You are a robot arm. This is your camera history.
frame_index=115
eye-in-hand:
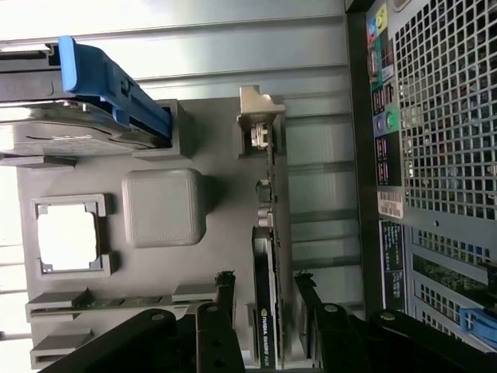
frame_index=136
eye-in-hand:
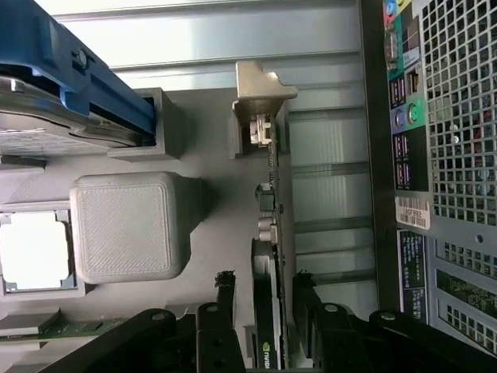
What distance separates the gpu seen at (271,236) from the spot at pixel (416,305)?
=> 5.4 in
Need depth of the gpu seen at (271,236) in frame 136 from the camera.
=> 5.8 in
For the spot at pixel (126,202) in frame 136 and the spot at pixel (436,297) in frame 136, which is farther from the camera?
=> the spot at pixel (436,297) in frame 136
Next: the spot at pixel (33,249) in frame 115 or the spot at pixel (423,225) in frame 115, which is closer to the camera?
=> the spot at pixel (423,225) in frame 115
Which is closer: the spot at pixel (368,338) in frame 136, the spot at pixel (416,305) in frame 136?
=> the spot at pixel (368,338) in frame 136
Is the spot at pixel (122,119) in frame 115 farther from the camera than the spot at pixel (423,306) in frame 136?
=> no
